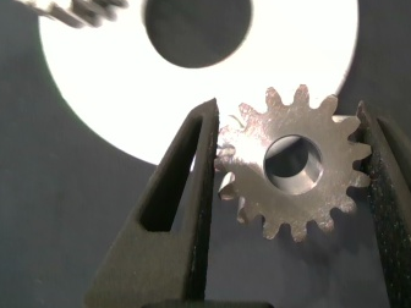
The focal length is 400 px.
When the point at (105, 263) and the point at (204, 91) are compared by distance to the camera, the closer is the point at (105, 263).
Of the two, the point at (242, 170) and the point at (64, 105), the one nearest the camera is the point at (242, 170).
distance from the point at (204, 91) to the point at (98, 123) is roughly 5.0 cm
The segment joining the point at (242, 170) and the white round disc at (107, 91) has a length of 9.5 cm.
Measured from the camera, the white round disc at (107, 91) is 18.1 cm away.
